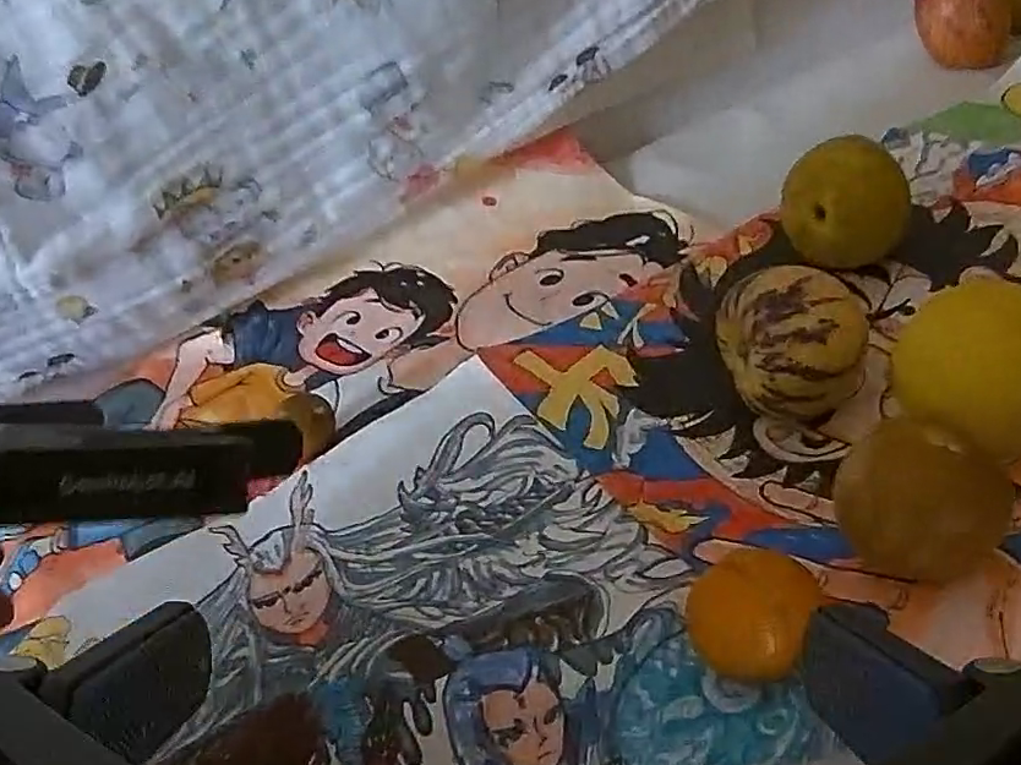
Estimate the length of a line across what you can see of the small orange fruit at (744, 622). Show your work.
Physical size ≈ 3.6 cm
Opposite edges: (724, 680), (771, 551)
Size in the image = √((771 − 724)² + (680 − 551)²) = 137 px
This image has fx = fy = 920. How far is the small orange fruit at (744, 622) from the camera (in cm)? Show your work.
Distance from the camera = focal length × physical size / size in the image = 920 × 3.6 / 137 = 24.2 cm
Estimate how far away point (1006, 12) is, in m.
0.465
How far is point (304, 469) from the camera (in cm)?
36.1
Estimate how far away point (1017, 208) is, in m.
0.355
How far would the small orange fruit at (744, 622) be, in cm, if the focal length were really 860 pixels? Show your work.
Distance from the camera = focal length × physical size / size in the image = 860 × 3.6 / 137 = 22.6 cm
